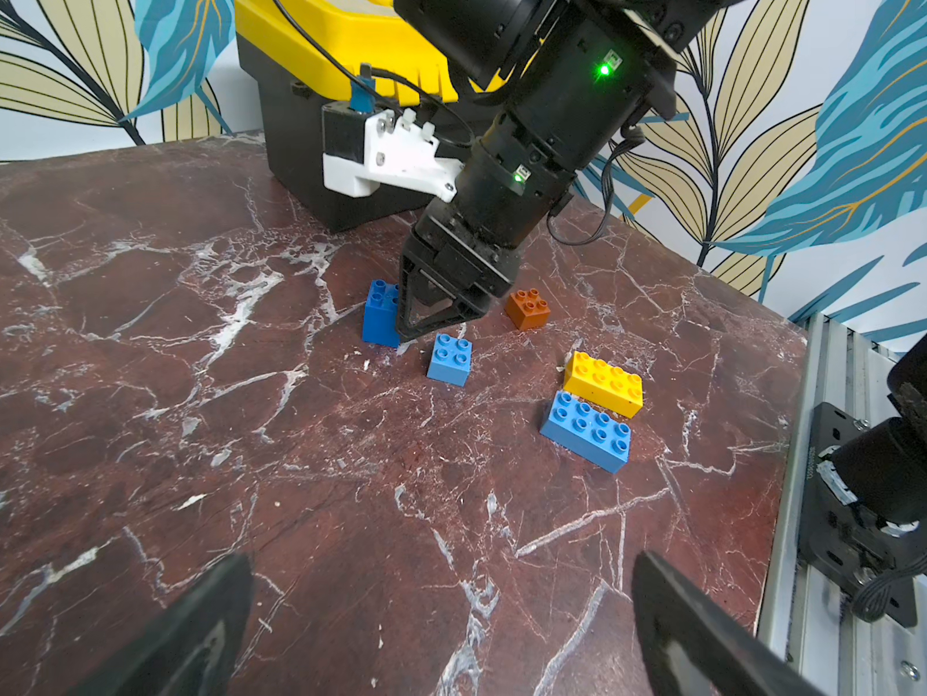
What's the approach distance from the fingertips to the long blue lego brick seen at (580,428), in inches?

7.0 inches.

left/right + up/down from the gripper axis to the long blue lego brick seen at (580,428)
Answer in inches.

4.3 inches to the right / 4.0 inches down.

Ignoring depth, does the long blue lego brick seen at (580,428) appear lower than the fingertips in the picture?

No.

